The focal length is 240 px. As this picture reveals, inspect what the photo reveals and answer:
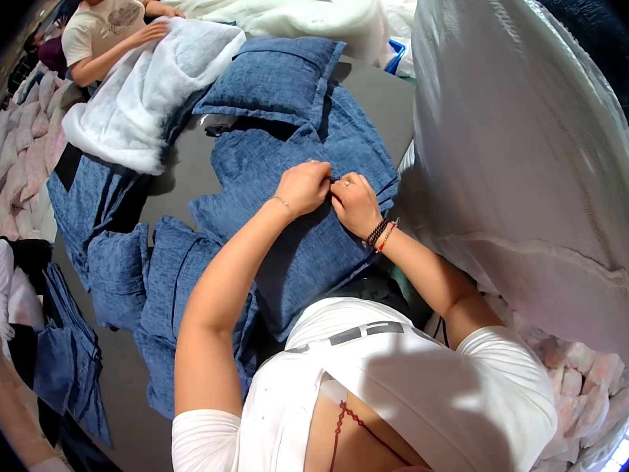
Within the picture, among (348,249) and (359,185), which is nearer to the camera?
(359,185)

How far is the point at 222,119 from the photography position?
58.1 centimetres

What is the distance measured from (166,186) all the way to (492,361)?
77.3 cm

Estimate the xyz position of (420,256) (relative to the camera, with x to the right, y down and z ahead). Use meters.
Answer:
(0.172, 0.033, 0.369)

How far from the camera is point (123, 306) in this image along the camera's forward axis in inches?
18.24

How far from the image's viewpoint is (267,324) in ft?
1.510

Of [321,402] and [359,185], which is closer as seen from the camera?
[321,402]

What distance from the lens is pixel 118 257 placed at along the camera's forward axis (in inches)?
17.90

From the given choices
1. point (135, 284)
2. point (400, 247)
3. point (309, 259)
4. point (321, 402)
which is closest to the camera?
point (321, 402)

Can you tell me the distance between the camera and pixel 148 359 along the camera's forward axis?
1.365ft

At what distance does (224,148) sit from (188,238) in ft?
0.831

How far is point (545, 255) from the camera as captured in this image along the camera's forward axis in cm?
14.1

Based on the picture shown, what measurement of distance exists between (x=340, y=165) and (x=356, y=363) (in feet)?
1.496

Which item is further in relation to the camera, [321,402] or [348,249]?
[348,249]

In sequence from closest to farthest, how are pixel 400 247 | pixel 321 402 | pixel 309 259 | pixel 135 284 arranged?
pixel 321 402 → pixel 400 247 → pixel 309 259 → pixel 135 284

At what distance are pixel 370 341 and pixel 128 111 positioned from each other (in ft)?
2.637

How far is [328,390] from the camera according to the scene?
205 millimetres

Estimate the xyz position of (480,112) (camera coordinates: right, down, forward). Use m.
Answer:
(0.186, -0.144, 0.200)

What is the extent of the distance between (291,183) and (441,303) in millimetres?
311

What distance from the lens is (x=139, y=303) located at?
48.6cm

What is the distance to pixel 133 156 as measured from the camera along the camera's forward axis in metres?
0.492

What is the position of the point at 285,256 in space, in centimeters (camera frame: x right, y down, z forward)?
(-5.2, 3.5, 42.5)

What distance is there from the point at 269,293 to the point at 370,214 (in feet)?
0.775
